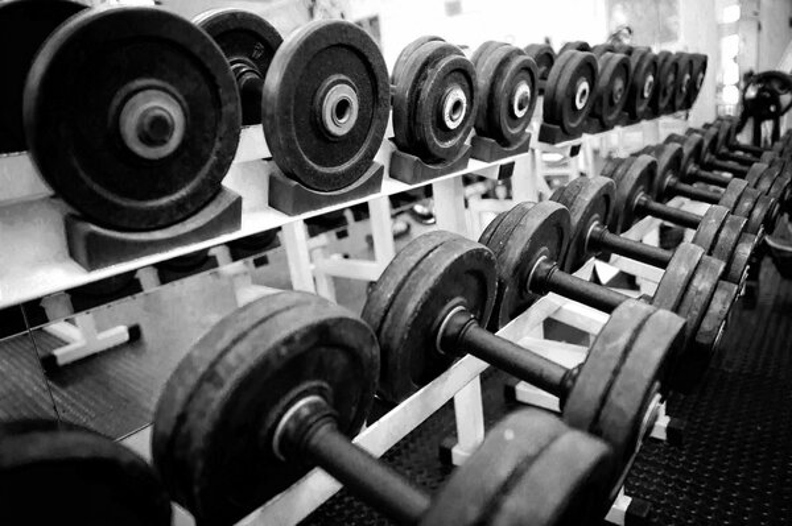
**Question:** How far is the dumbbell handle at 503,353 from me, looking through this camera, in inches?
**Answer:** Approximately 27.5 in.

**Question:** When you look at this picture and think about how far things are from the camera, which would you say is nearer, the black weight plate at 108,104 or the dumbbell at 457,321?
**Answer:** That would be the black weight plate.

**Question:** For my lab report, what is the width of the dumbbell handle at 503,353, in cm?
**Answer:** The dumbbell handle at 503,353: about 2.9 cm.

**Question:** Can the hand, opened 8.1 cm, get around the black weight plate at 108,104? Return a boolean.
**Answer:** false

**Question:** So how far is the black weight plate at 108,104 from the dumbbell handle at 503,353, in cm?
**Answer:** Roughly 43.4 cm in a straight line.

